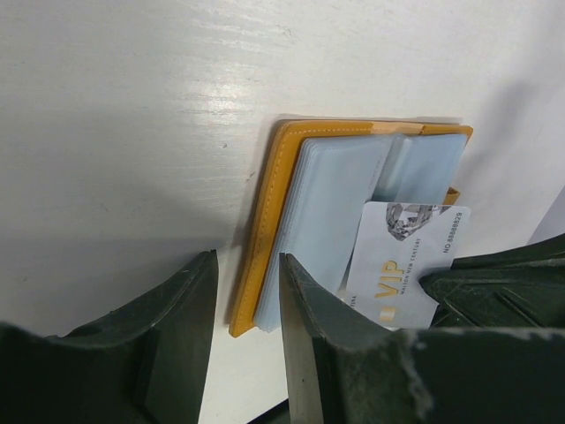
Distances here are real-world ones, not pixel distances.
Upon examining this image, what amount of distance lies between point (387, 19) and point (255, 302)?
0.128 metres

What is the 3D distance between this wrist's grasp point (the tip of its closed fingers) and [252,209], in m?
0.019

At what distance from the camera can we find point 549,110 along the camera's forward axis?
35.5 cm

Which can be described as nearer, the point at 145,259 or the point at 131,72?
the point at 131,72

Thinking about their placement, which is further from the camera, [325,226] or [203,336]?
[325,226]

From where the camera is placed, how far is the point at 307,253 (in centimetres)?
17.3

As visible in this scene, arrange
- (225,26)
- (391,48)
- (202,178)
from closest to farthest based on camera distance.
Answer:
1. (225,26)
2. (202,178)
3. (391,48)

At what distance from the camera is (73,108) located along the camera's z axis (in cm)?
8.9

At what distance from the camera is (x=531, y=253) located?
0.714 ft

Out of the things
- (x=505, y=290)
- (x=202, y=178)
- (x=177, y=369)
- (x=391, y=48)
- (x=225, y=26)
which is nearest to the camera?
(x=177, y=369)

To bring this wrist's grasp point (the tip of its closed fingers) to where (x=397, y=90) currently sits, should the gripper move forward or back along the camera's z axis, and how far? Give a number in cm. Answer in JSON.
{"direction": "forward", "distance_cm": 3.0}

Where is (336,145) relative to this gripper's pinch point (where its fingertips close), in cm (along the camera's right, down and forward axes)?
(3.5, -4.4, 0.2)

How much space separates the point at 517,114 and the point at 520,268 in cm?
15.0

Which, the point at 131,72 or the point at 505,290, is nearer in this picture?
the point at 131,72

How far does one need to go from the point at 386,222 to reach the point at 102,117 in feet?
0.473

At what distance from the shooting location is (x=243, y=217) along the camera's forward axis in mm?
151

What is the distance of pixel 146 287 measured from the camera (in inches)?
5.29

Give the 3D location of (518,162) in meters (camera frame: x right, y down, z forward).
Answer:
(0.224, -0.047, 0.376)

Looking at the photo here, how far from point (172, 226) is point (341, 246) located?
92mm

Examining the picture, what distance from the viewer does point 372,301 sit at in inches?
8.79

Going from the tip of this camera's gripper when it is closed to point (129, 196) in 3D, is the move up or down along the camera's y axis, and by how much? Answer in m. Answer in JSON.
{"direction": "up", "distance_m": 0.023}

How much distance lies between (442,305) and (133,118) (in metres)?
0.188

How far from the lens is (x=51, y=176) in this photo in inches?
3.67

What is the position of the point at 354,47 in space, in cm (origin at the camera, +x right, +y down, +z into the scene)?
(2.6, -6.1, 14.4)

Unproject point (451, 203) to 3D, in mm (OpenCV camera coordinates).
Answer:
(119, -6, 278)

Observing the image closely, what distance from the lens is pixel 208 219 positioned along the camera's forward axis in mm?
138
